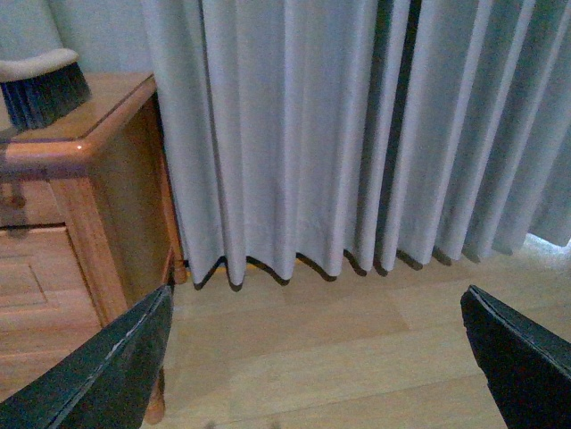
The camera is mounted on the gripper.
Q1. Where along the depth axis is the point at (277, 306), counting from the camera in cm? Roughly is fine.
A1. 91

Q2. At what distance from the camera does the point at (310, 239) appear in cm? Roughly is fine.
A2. 93

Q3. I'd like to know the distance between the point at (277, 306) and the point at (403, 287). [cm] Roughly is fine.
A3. 35

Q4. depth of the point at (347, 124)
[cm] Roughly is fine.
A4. 74

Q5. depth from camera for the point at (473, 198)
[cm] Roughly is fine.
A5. 90

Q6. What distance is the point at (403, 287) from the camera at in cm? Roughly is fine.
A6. 96

